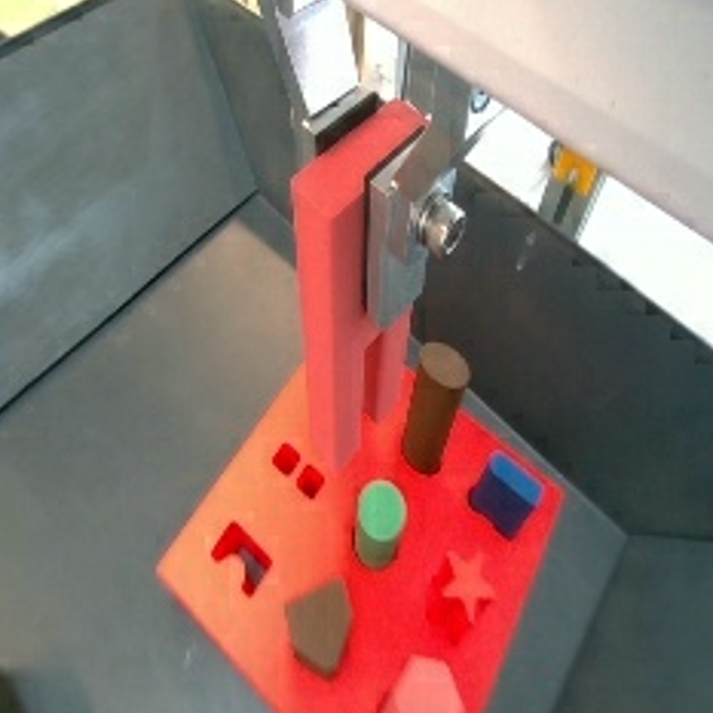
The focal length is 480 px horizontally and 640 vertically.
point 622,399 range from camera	38.8 cm.
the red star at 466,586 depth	30.7 cm.
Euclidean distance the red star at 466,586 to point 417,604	5.7 cm.
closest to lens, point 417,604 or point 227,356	Point 417,604.
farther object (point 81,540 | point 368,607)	Point 81,540.
